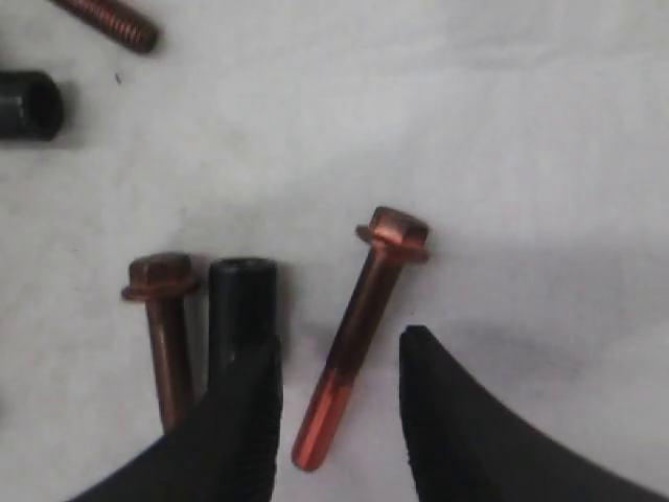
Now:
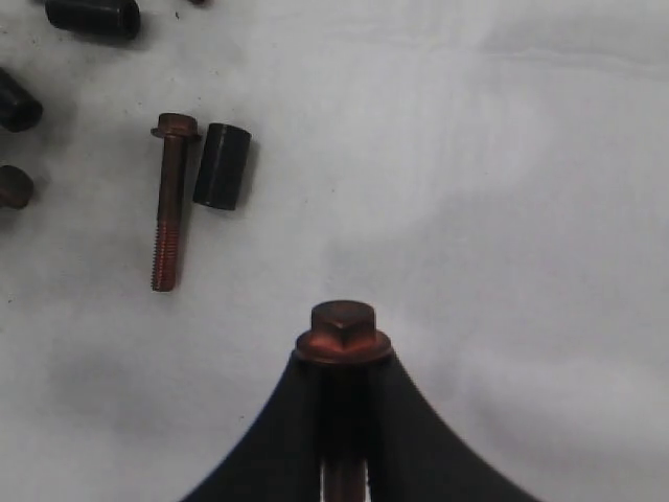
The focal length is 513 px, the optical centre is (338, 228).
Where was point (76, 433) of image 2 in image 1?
out of view
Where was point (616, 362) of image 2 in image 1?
out of view
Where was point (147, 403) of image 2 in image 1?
out of view
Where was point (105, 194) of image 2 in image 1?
[73, 375]
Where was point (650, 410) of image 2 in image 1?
out of view
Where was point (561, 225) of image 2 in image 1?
out of view
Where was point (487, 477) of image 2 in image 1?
on the gripper
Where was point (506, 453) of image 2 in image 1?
out of view
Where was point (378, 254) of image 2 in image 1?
hidden
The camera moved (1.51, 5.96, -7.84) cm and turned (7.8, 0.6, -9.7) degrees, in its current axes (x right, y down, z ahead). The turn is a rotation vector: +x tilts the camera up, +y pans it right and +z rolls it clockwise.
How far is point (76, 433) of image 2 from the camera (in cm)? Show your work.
In image 1: out of view, so can't triangulate
Depth by eye ~ 21.0 cm
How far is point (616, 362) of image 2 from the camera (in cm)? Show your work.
In image 1: out of view, so can't triangulate
Depth by eye ~ 20.1 cm
